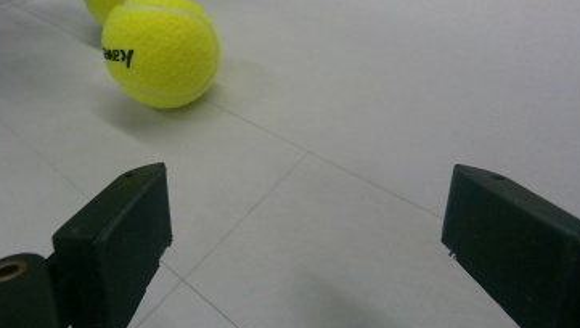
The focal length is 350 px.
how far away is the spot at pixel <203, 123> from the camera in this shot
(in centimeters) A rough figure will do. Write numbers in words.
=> twenty-one centimetres
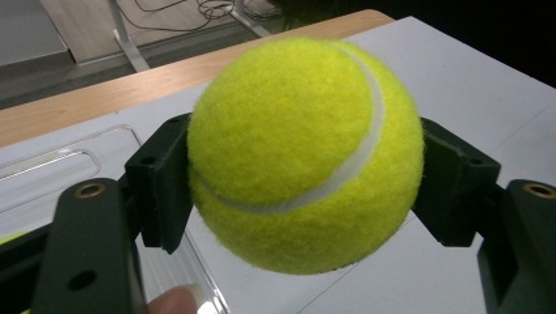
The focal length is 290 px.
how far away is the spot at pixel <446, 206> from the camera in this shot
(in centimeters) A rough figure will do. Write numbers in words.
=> eight centimetres
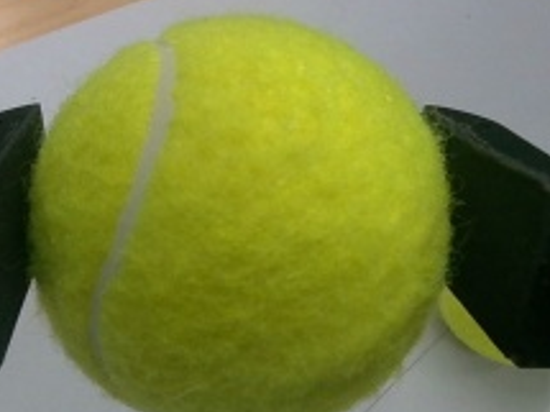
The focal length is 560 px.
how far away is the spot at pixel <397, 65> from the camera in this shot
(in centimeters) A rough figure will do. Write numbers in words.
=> forty-one centimetres
